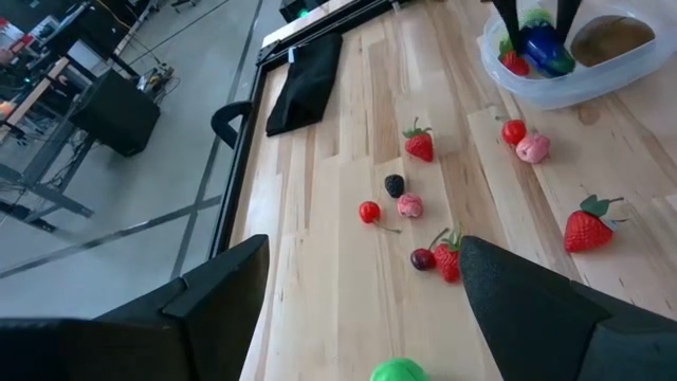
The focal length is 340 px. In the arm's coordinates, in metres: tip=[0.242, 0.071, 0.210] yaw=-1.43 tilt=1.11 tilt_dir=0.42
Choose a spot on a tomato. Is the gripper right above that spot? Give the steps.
Tomato: at (513, 131)
Going straight down, the gripper lands: below the picture
Offset right in the picture ≈ 0.081 m
Offset up in the picture ≈ 0.220 m
Picture right, in the arm's axes = (cos(yaw), sin(yaw)) = (cos(-1.43), sin(-1.43)) = (0.140, -0.990)
Picture up, in the arm's axes = (-sin(yaw), cos(yaw)) = (0.990, 0.140)
Move = offset right * picture right + offset up * picture up = 0.081 * (0.140, -0.990) + 0.220 * (0.990, 0.140) = (0.229, -0.049) m
Goal = tip + move = (0.242, 0.071) + (0.229, -0.049) = (0.471, 0.022) m
Length of the move = sqrt(0.229^2 + (-0.049)^2) = 0.234 m
Lined up (within 0.02 m)? 0.234 >= 0.02, so no
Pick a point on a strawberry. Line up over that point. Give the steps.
Strawberry: at (588, 232)
Going straight down, the gripper lands: below the picture
Offset right in the picture ≈ 0.097 m
Offset up in the picture ≈ 0.090 m
Picture right, in the arm's axes = (cos(yaw), sin(yaw)) = (cos(-1.43), sin(-1.43)) = (0.140, -0.990)
Picture up, in the arm's axes = (-sin(yaw), cos(yaw)) = (0.990, 0.140)
Move = offset right * picture right + offset up * picture up = 0.097 * (0.140, -0.990) + 0.090 * (0.990, 0.140) = (0.103, -0.083) m
Goal = tip + move = (0.242, 0.071) + (0.103, -0.083) = (0.345, -0.012) m
Length of the move = sqrt(0.103^2 + (-0.083)^2) = 0.132 m
Lined up before moving (within 0.02 m)? 0.132 >= 0.02, so no
